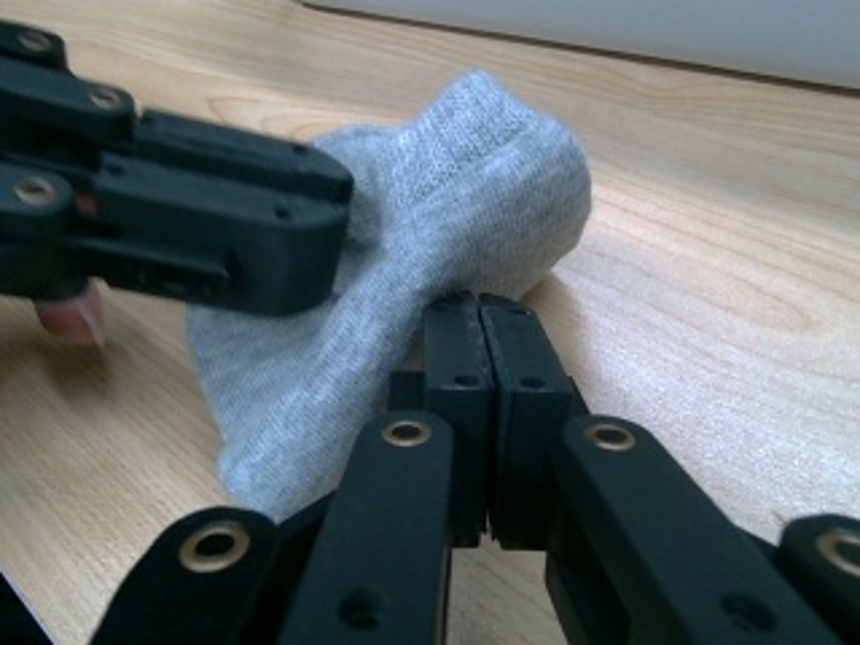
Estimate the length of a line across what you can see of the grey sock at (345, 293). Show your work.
Physical size ≈ 7.1 cm
Opposite edges: (218, 421), (528, 111)
Size in the image = √((528 - 218)² + (421 - 111)²) = 438 px
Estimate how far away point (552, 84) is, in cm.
17.3
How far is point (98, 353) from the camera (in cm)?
15.8
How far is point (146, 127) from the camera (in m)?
0.094
